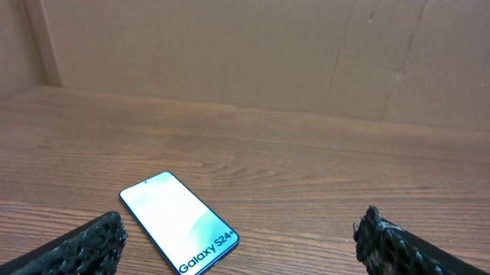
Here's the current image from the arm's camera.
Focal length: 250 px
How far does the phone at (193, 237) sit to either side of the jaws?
5.7 cm to the left

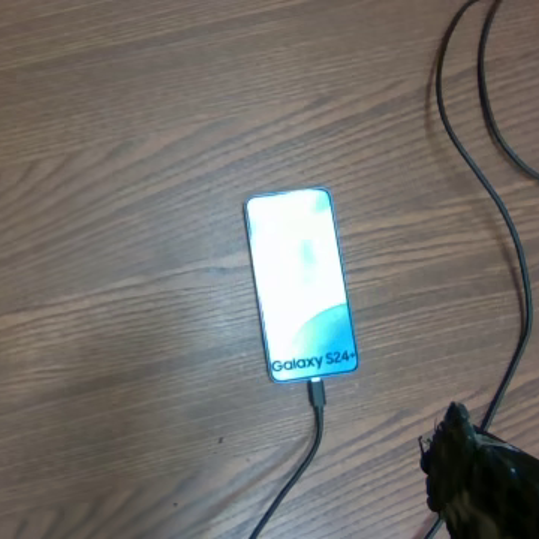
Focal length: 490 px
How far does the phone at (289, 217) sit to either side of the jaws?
6.8 cm to the right

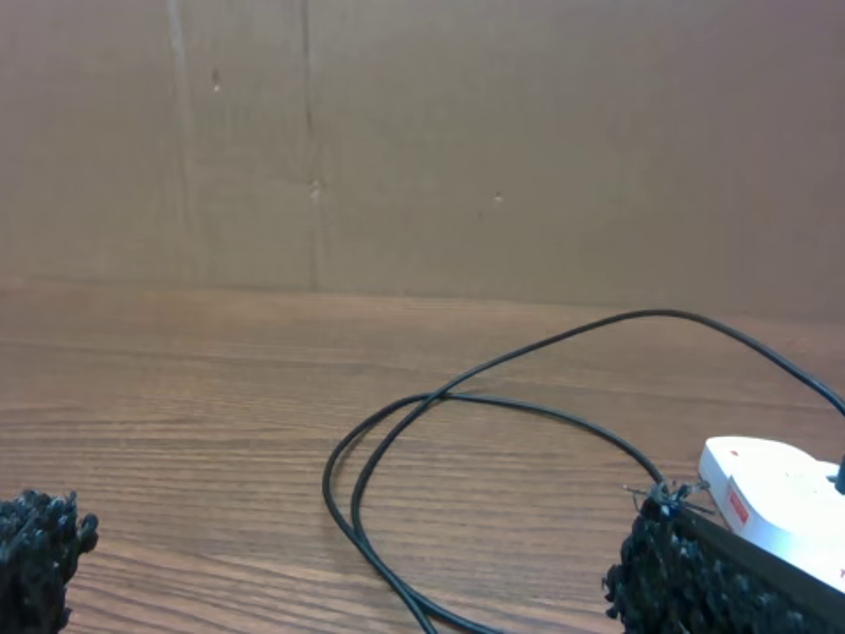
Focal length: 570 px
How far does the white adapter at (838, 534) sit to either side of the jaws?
21.7 cm to the right

